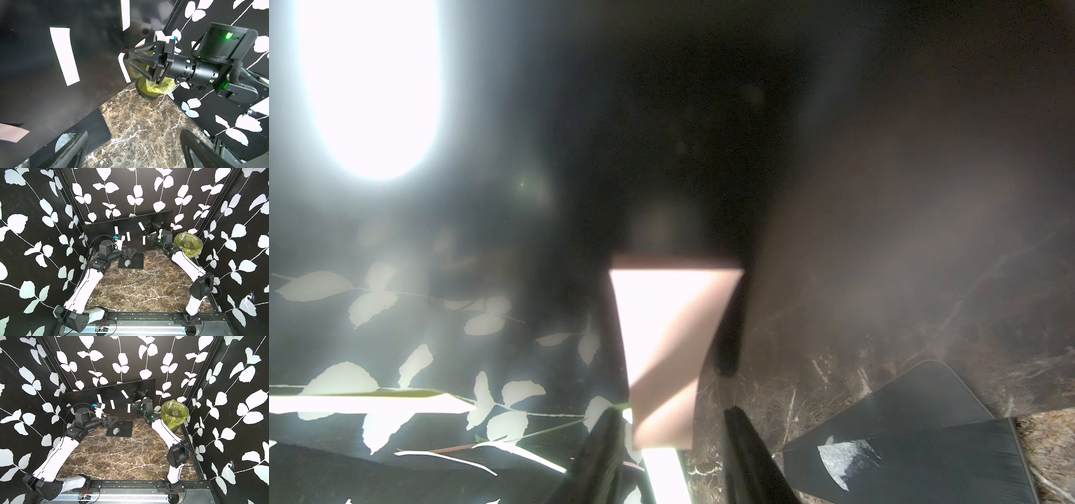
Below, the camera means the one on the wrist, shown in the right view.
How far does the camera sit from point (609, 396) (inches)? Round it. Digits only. 10
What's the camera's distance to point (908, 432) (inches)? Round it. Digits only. 12
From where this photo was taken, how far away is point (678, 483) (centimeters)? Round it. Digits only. 10
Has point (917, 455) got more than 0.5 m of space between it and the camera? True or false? false
